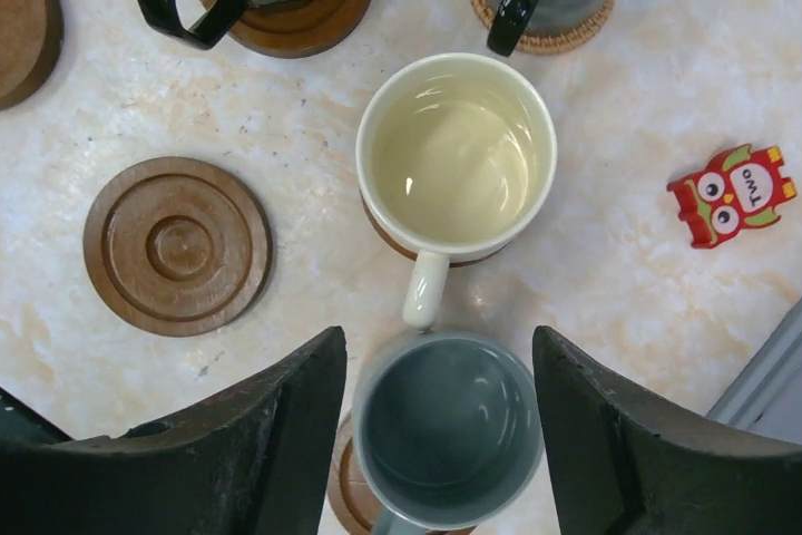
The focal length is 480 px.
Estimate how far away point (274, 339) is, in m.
0.31
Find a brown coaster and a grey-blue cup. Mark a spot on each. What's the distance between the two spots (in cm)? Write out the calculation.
Brown coaster: at (178, 250), depth ≈ 29.4 cm
Grey-blue cup: at (447, 422), depth ≈ 30.7 cm
Offset in the image plane ≈ 19.8 cm
Depth offset = 30.7 − 29.4 = 1.3 cm
Distance = √(offset in the image plane² + depth offset²) = √(19.8² + 1.3²) = 19.8 cm
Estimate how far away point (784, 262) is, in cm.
32.9
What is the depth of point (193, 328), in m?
0.29
